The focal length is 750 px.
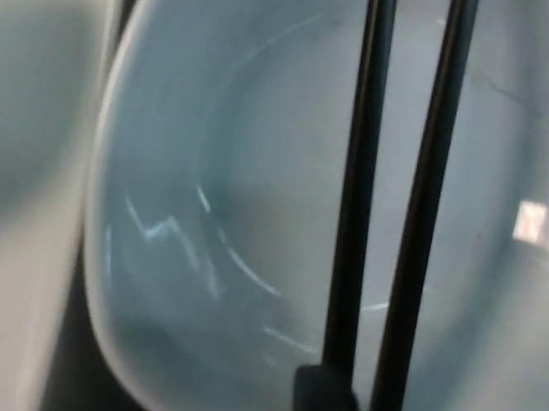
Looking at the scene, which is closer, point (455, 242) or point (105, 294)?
point (105, 294)

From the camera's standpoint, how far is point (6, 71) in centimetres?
17.8

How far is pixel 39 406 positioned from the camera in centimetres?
19.2

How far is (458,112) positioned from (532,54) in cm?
2.1

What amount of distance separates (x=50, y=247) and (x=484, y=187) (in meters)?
0.111

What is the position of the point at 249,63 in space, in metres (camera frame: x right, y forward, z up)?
(-0.006, 0.184, 0.035)

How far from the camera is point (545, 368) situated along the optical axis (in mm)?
197

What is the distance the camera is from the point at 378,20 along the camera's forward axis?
0.586 feet

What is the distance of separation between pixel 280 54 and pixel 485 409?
0.339 ft

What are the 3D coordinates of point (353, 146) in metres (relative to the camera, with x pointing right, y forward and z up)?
(0.019, 0.182, 0.014)

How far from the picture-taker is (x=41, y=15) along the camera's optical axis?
0.178 meters

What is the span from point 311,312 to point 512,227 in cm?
5.5

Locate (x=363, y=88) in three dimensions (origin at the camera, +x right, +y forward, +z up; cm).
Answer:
(2.1, 18.2, 2.8)

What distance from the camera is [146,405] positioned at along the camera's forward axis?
0.169m

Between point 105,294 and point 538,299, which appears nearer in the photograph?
point 105,294

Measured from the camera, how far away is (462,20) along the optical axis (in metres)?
0.180

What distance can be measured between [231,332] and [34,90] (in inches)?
3.04

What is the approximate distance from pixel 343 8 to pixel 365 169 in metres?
0.039

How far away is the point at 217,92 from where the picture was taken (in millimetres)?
183

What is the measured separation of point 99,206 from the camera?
166 millimetres
